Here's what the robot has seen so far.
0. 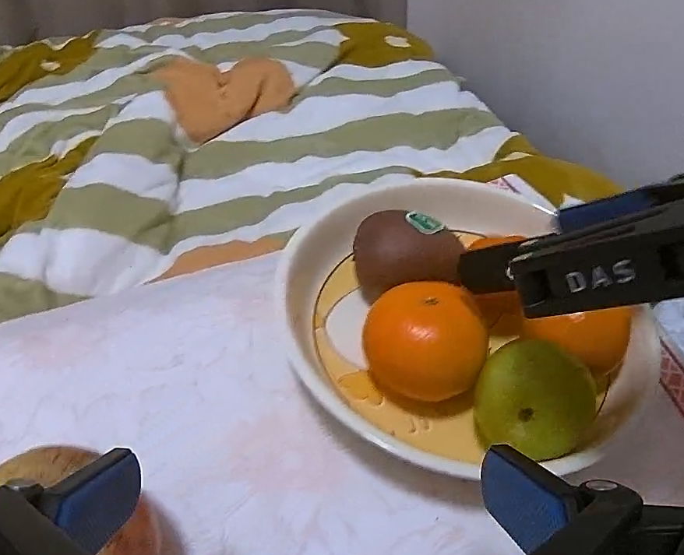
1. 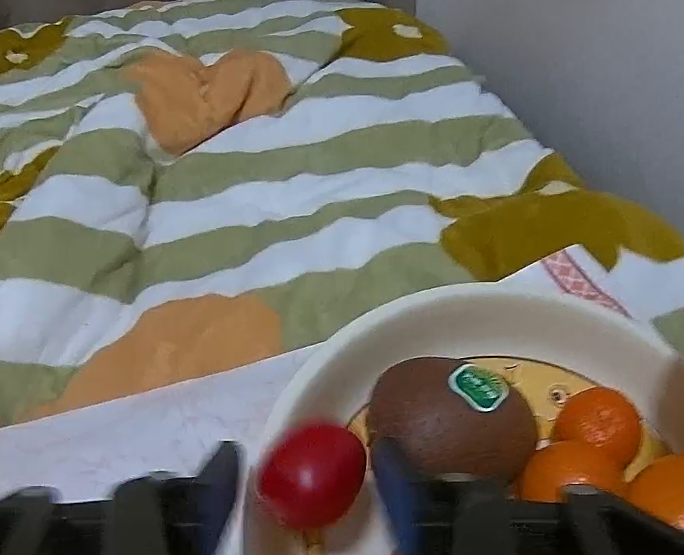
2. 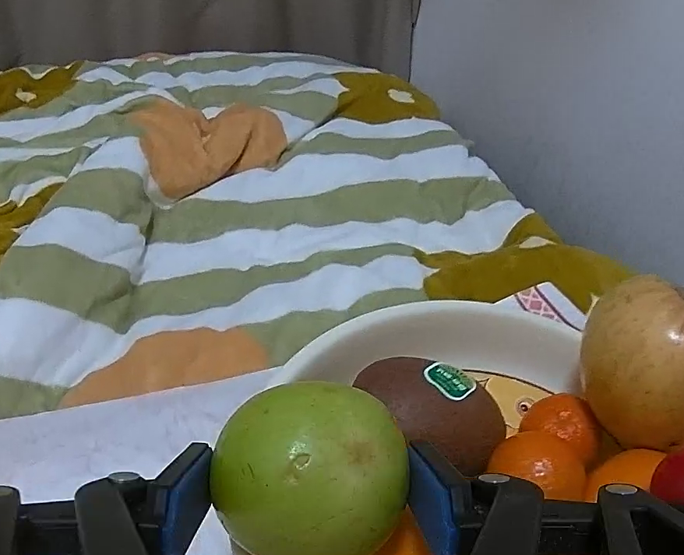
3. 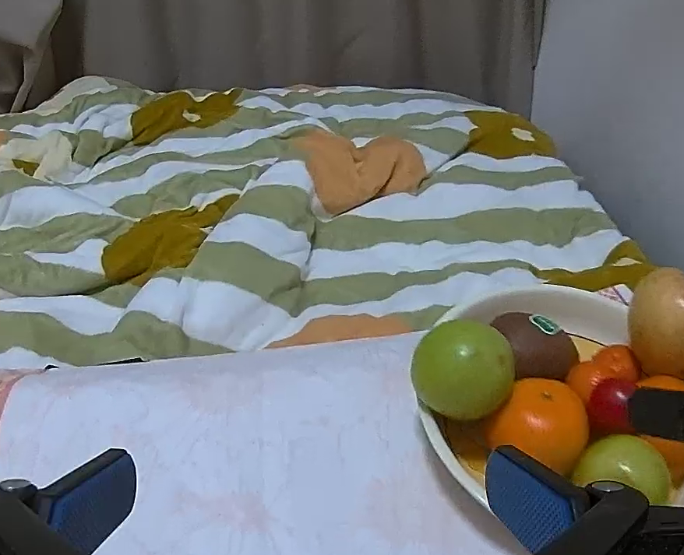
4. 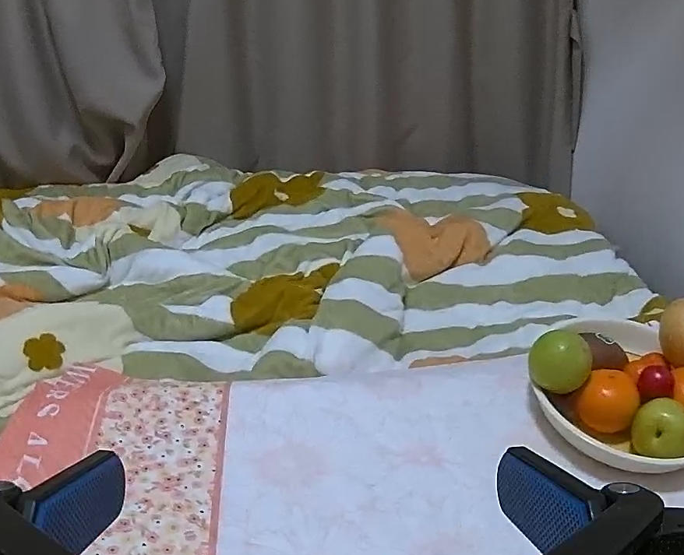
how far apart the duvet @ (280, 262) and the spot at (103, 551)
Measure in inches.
29.1 inches
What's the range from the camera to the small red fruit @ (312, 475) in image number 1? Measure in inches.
6.0 inches
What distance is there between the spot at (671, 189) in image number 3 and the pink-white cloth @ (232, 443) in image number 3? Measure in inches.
35.7 inches
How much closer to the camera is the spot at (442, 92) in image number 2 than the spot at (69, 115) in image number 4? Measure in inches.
6.9 inches
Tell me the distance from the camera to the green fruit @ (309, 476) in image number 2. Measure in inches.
4.8 inches
